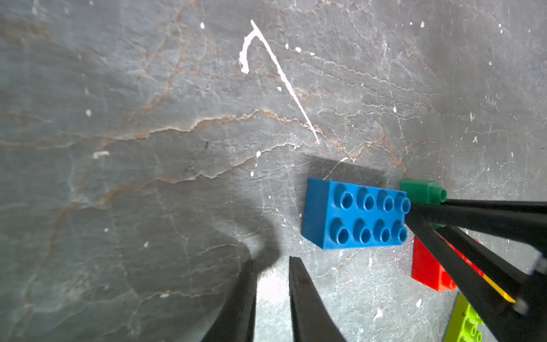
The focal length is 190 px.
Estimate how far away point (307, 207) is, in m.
0.108
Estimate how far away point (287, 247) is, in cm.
10.6
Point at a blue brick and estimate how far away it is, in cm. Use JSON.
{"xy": [355, 218], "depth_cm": 10.2}
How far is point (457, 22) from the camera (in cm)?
18.6
